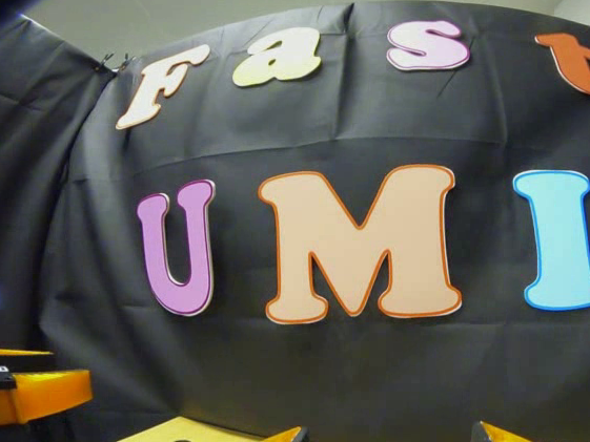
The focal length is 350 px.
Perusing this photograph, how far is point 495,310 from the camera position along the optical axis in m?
0.47

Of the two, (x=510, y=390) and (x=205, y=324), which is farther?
(x=205, y=324)

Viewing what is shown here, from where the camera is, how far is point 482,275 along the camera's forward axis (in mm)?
494

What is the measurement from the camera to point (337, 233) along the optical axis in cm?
61.1

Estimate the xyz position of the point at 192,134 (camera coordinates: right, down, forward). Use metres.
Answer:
(-0.262, -0.249, 0.796)

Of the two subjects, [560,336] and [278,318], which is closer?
[560,336]

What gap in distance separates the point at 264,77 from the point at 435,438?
37.80 inches

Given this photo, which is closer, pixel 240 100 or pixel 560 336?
pixel 560 336

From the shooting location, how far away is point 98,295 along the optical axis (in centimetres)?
83.1

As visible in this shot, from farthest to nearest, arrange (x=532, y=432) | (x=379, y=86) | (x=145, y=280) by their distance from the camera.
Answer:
1. (x=145, y=280)
2. (x=379, y=86)
3. (x=532, y=432)

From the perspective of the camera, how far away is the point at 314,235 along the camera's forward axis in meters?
0.62

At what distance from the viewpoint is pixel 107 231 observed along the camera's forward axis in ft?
2.72

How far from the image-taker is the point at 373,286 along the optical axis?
57.0 cm

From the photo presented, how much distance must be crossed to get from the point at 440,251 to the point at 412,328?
16.1cm

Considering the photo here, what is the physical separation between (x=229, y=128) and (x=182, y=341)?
0.56 metres

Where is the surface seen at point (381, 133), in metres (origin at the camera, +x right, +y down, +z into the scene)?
(0.155, -0.197, 0.623)

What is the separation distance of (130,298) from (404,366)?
0.70m

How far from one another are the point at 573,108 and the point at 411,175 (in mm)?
403

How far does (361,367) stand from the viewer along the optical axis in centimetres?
55.1

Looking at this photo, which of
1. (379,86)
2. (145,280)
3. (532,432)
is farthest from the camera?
(145,280)

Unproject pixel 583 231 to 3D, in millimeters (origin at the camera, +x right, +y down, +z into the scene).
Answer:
(492, -8, 431)

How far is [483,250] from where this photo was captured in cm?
50.6

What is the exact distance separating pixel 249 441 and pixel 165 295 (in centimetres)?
43.0
